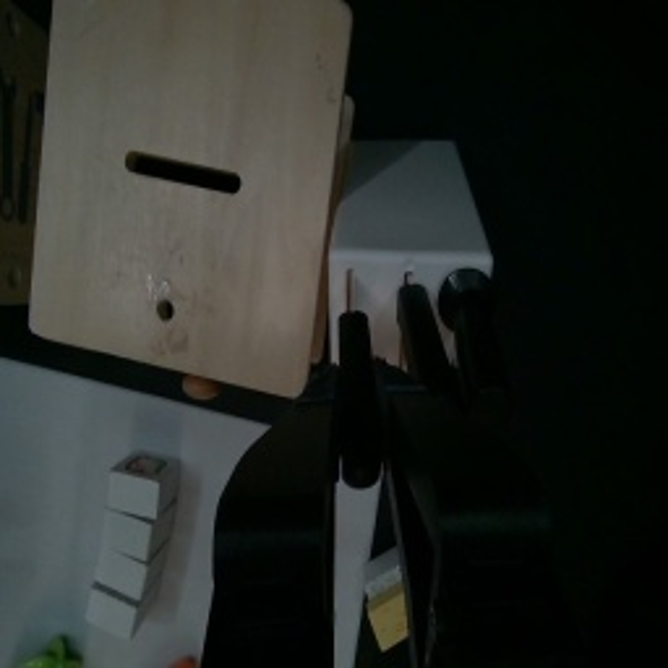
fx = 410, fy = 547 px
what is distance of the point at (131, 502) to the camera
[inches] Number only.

11.3

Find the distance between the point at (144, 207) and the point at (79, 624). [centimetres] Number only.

28.9

